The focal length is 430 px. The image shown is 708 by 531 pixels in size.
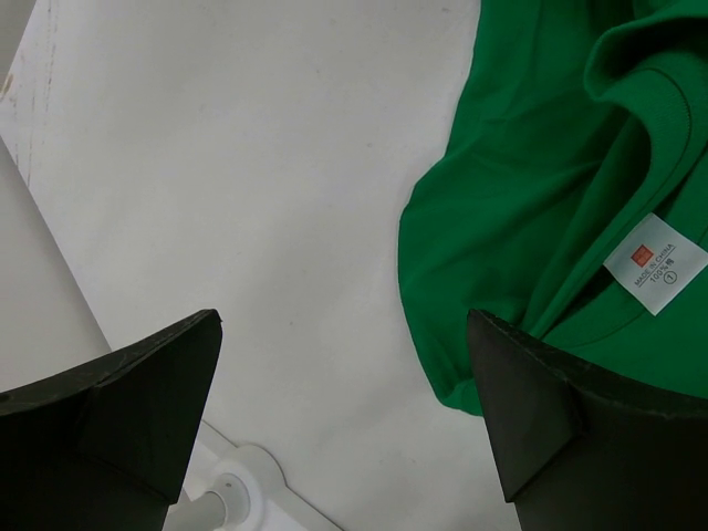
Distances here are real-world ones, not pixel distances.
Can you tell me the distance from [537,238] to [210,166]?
0.260m

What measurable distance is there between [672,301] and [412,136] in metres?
0.164

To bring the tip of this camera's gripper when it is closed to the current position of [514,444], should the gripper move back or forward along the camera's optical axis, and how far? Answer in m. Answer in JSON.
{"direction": "back", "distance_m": 0.047}

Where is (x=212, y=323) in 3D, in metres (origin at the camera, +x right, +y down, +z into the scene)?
(-0.048, 0.017, 0.143)

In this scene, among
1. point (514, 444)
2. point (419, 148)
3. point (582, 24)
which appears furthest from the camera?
point (419, 148)

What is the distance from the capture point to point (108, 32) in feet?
1.370

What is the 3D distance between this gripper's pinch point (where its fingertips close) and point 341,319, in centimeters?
15.0

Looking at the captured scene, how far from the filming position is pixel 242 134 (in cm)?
33.7

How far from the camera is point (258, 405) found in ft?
1.110

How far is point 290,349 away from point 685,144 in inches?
10.14

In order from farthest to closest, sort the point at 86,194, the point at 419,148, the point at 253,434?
1. the point at 86,194
2. the point at 253,434
3. the point at 419,148

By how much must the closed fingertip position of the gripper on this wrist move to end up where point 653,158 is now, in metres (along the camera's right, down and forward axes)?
(0.109, -0.056, 0.000)

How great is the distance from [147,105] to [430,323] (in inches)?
12.99

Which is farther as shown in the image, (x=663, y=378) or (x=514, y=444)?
(x=663, y=378)

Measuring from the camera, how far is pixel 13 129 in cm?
51.6

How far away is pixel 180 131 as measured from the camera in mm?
371

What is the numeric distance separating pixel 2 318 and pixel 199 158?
0.793ft

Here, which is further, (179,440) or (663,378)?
(663,378)

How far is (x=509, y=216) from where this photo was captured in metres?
0.230

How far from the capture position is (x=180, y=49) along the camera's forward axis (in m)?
0.368

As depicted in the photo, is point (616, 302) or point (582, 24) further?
point (582, 24)

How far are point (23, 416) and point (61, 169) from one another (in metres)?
0.505

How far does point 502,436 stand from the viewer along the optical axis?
0.111 metres

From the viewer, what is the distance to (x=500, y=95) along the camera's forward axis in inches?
9.45

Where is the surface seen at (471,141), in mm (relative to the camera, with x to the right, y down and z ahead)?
(65, -74, 246)

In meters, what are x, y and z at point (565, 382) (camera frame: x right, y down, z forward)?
(0.039, 0.021, 0.081)

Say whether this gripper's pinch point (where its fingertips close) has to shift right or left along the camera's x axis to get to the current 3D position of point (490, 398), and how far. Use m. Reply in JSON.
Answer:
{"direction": "right", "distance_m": 0.043}
